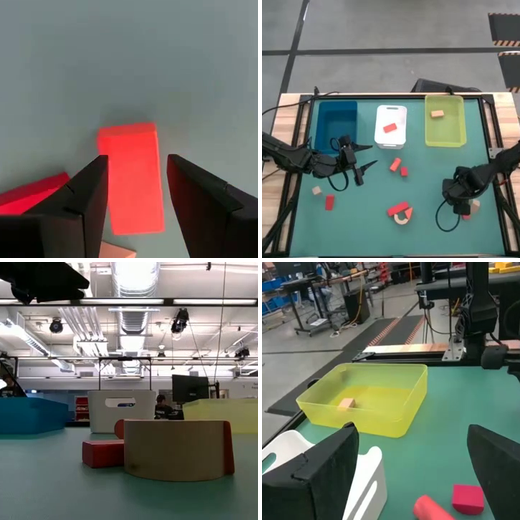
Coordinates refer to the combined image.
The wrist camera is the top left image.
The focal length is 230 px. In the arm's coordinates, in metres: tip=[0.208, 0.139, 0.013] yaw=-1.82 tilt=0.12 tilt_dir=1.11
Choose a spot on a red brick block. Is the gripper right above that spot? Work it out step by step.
Red brick block: pixel (130, 176)
Spot straight below the gripper: (143, 157)
Gap right in the picture ≈ -0.007 m
Gap up in the picture ≈ -0.011 m
Picture right, in the arm's axes = (cos(yaw), sin(yaw)) = (cos(-1.82), sin(-1.82)) = (-0.247, -0.969)
Picture up, in the arm's axes = (-sin(yaw), cos(yaw)) = (0.969, -0.247)
Move = gap right × picture right + gap up × picture up = -0.007 × (-0.247, -0.969) + (-0.011) × (0.969, -0.247) = (-0.009, 0.009) m
New position = tip + move = (0.208, 0.139) + (-0.009, 0.009) = (0.199, 0.148) m
Length of the move = √((-0.009)² + 0.009²) = 0.013 m
Lined up (within 0.02 m)? 0.013 < 0.02, so yes
